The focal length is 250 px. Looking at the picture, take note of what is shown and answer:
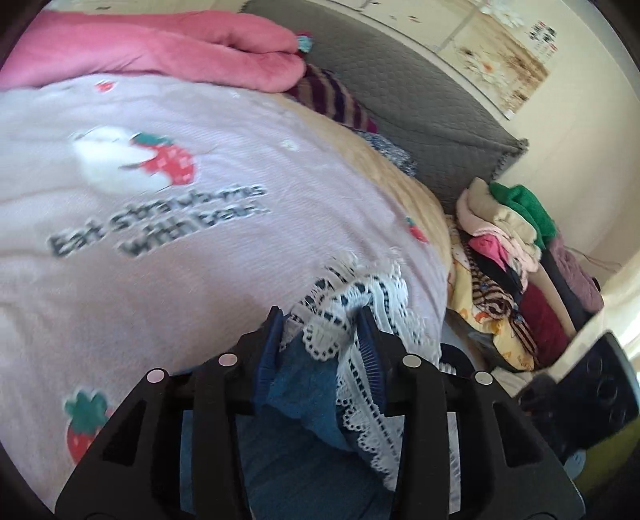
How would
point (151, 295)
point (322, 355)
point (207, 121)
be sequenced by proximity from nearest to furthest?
point (322, 355), point (151, 295), point (207, 121)

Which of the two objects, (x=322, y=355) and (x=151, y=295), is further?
(x=151, y=295)

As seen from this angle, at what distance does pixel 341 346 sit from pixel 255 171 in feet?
0.871

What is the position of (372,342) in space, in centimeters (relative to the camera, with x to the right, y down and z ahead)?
(2.1, 3.4, 9.0)

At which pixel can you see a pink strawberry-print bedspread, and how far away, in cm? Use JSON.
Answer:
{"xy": [160, 248], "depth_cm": 16.5}

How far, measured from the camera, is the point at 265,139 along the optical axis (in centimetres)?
37.5

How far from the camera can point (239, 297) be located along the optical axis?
0.609 ft

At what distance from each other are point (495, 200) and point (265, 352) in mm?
1082

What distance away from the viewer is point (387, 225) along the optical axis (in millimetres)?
436

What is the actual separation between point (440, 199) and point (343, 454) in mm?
1278

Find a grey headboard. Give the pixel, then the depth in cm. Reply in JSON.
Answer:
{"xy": [420, 104], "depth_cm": 102.2}

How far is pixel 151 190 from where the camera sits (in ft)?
0.616

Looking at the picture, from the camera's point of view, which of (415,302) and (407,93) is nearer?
(415,302)

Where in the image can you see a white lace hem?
(360, 296)

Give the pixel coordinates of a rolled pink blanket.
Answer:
(160, 48)

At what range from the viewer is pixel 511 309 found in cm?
63.6

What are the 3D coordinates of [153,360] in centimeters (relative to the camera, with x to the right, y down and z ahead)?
(-10.4, 6.6, 11.8)

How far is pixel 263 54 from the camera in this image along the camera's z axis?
700 mm

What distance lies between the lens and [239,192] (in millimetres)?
267

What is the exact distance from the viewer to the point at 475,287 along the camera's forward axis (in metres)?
0.698

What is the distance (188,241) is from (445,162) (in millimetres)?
1251
